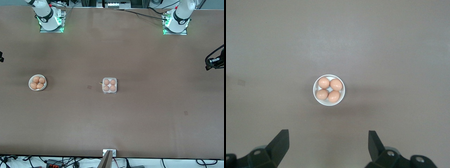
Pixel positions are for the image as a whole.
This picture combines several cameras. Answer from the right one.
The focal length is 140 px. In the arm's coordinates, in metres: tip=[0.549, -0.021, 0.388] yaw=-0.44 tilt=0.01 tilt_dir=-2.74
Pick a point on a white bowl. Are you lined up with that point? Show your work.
White bowl: pixel (315, 91)
Spot straight below the gripper: (335, 89)
Error right in the image ≈ -0.079 m
Error up in the image ≈ -0.012 m
Image right, in the arm's axes = (cos(yaw), sin(yaw)) = (cos(-0.44), sin(-0.44)) = (0.905, -0.426)
Image up, in the arm's axes = (-sin(yaw), cos(yaw)) = (0.426, 0.905)
Move = error right * image right + error up * image up = -0.079 * (0.905, -0.426) + (-0.012) * (0.426, 0.905) = (-0.077, 0.023) m
New position = tip + move = (0.549, -0.021) + (-0.077, 0.023) = (0.472, 0.002) m
Length of the move = sqrt((-0.077)^2 + 0.023^2) = 0.080 m
Lined up (within 0.02 m)? 0.080 >= 0.02, so no
